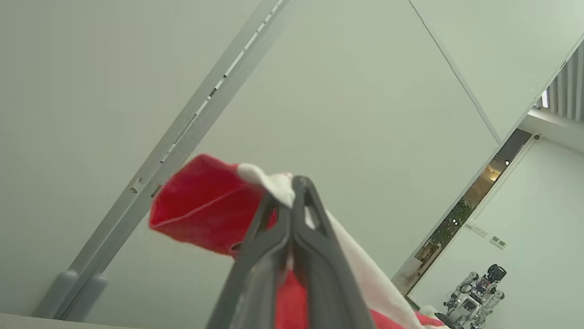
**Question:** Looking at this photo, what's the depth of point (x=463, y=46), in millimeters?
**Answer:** 1080 mm

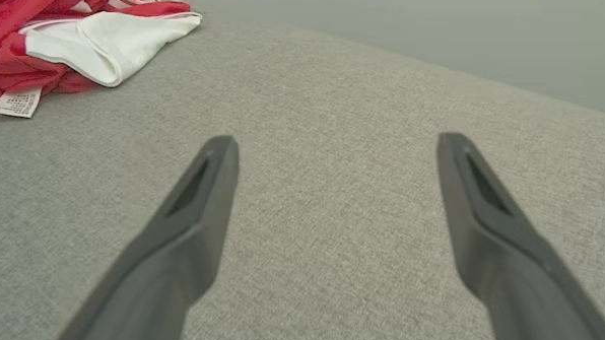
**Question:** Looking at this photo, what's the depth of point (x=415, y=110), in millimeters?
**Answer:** 337 mm

